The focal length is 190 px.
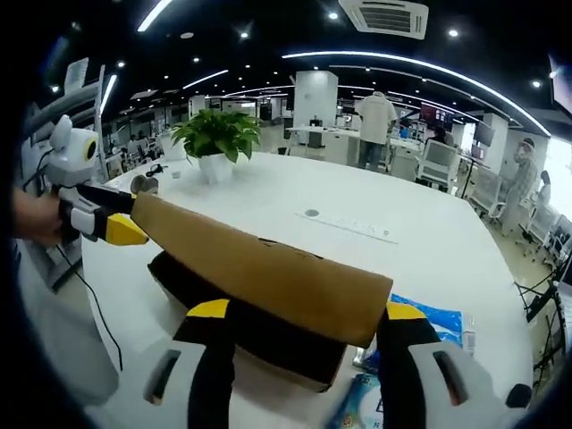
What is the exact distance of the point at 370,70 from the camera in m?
3.722

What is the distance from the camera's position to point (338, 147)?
9.752 ft

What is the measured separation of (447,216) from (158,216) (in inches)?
31.91

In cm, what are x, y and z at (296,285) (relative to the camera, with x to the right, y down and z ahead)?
(-0.2, 3.3, 9.0)

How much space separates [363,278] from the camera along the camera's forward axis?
87 mm

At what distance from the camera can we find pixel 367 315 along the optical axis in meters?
0.078

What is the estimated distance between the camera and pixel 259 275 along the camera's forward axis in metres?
0.096

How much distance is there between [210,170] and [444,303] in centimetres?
83.9

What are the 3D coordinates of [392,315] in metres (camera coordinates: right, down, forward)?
(0.049, 0.051, 0.082)

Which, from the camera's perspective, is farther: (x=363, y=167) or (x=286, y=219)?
(x=363, y=167)

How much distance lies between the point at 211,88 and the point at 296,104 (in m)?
3.482

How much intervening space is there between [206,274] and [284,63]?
223.02 inches

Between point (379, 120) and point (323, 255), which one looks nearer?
point (323, 255)

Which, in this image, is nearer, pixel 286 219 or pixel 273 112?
pixel 286 219

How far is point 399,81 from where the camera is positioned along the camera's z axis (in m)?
4.066

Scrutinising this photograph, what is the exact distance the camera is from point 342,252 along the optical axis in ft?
1.302

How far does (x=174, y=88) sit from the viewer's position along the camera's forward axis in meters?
4.152
